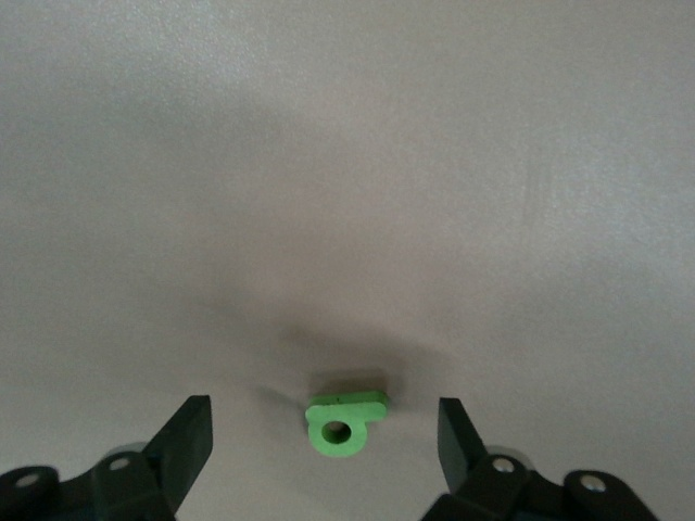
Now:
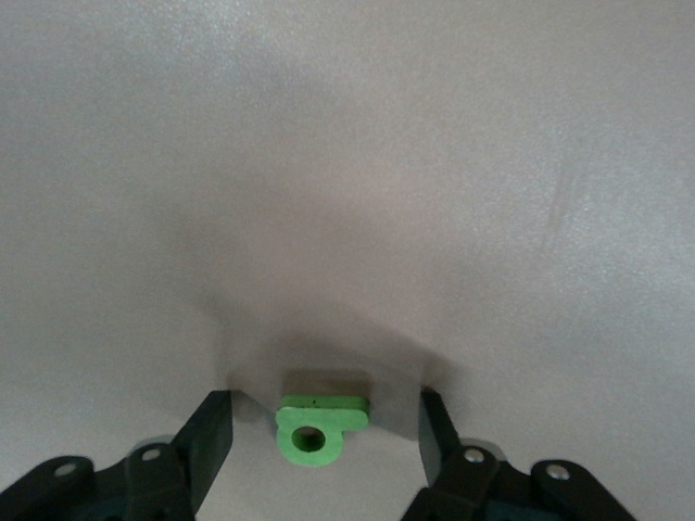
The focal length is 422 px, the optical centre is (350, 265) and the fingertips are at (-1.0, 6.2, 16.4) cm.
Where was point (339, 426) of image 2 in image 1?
[362, 418]
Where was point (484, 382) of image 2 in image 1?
[486, 367]
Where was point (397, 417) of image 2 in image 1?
[412, 405]
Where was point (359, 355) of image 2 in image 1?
[373, 353]
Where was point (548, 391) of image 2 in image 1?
[543, 368]
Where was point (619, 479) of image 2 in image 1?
[625, 448]
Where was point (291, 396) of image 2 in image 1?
[317, 396]
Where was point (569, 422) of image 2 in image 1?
[566, 395]
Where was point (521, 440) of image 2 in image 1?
[525, 415]
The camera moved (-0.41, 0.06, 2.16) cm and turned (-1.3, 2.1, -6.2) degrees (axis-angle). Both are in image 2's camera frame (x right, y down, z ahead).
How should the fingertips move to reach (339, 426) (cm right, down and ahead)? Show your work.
Match in image 1: (362, 418)
Lens distortion: small
Without the rotation = (362, 418) rotated by (1.3, -2.1, 6.2) degrees = (331, 407)
Disparity in y = 407 − 426 = -19 px
Pixels from centre = 407 − 265 = 142 px
Depth = (focal length × move down − pixels from centre × move ahead) / disparity = (422 × 0.06 − 142 × 2.16) / (-19) = (25.32 − 306.72) / (-19) = -281.4 / (-19) = 14.8 cm
Right of the camera = (x − centre x) × depth / focal length = (339 − 350) × 14.8 / 422 = -0.4 cm
Down from the camera = (y − centre y) × depth / focal length = (426 − 265) × 14.8 / 422 = 5.6 cm
Offset = (right, down, depth) − fingertips = (-0.4, 5.6, 14.8) − (-1.0, 6.2, 16.4) = (0.6, -0.6, -1.6) cm
Would the fingertips close on that exact spot? yes
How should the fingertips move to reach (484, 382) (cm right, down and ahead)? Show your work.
Match in image 1: (486, 367)
Lens distortion: small
Without the rotation = (486, 367) rotated by (1.3, -2.1, 6.2) degrees = (457, 369)
Disparity in x = 457 − 484 = -27 px
Pixels from centre = 457 − 350 = 107 px
Depth = (focal length × move right − pixels from centre × move ahead) / disparity = (422 × (-0.41) − 107 × 2.16) / (-27) = (-173.02 − 231.12) / (-27) = -404.14 / (-27) = 15.0 cm
Right of the camera = (x − centre x) × depth / focal length = (484 − 350) × 15.0 / 422 = 4.8 cm
Down from the camera = (y − centre y) × depth / focal length = (382 − 265) × 15.0 / 422 = 4.2 cm
Offset = (right, down, depth) − fingertips = (4.8, 4.2, 15.0) − (-1.0, 6.2, 16.4) = (5.8, -2.0, -1.4) cm
Would the fingertips close on that exact spot? no
